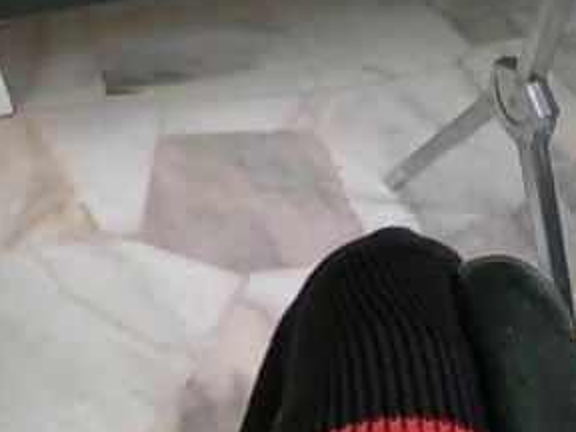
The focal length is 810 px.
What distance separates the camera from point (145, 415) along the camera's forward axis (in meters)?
0.872

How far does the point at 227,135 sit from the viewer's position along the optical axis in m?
1.173

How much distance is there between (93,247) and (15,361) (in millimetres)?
179

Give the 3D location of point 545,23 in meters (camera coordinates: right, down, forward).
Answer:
(0.221, -0.166, 0.692)

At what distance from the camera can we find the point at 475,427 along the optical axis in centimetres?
6.2

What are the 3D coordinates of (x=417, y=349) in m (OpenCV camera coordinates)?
(0.011, 0.011, 0.065)

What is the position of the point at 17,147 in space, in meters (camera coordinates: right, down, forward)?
(-0.386, -0.098, 1.167)

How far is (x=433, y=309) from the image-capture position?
0.071m

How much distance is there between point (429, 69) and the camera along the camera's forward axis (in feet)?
4.153

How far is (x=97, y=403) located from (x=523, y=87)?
0.552 meters

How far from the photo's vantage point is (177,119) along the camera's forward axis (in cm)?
120.0

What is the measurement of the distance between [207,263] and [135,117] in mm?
309

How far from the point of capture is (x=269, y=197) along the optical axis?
42.77 inches

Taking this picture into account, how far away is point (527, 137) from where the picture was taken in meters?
0.751

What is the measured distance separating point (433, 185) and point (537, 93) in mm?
372

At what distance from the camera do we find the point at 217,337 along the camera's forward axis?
93.6cm

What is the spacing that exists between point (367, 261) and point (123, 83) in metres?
1.230
